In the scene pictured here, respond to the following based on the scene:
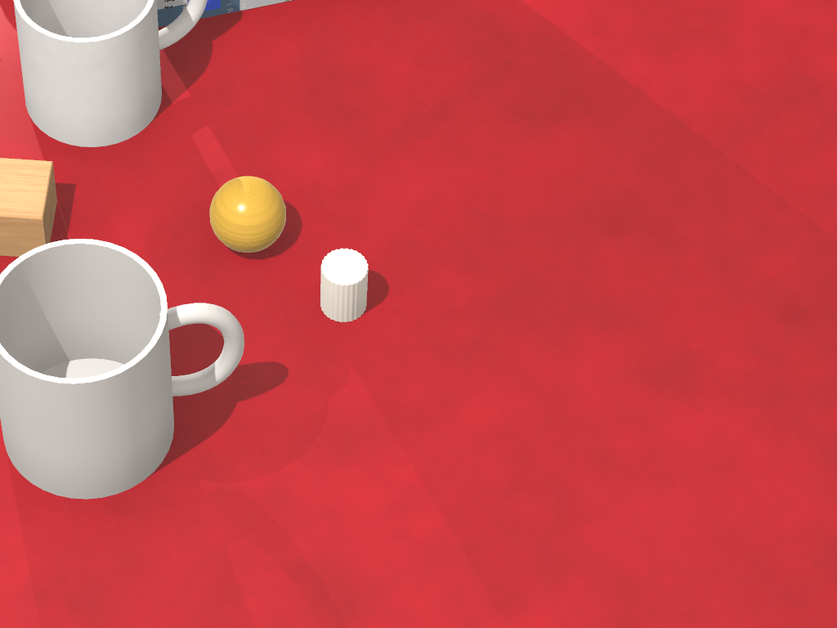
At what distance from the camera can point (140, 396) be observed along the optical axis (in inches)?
47.86

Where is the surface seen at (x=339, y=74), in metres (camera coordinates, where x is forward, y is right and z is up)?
(1.435, -0.044, 0.132)

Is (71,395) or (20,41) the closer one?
(71,395)

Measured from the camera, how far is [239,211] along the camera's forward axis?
132.7 centimetres

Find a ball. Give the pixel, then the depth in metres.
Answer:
(248, 214), 1.327 metres

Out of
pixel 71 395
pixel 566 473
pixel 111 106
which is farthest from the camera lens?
pixel 111 106

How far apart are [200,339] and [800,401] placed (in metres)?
0.307

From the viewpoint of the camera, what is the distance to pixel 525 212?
1.382 meters

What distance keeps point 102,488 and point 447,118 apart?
30.3 cm

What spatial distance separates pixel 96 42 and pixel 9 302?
6.57 inches

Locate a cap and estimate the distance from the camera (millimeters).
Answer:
(343,284), 1308 millimeters

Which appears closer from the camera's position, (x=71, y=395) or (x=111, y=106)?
(x=71, y=395)

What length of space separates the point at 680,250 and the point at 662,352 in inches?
2.67

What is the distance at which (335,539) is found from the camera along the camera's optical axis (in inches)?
49.41

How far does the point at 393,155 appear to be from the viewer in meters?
1.401

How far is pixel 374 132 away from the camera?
1411mm

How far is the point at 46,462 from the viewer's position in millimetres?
1242

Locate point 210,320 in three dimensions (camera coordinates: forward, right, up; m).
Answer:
(1.231, -0.099, -0.003)

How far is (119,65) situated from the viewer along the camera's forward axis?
53.19 inches
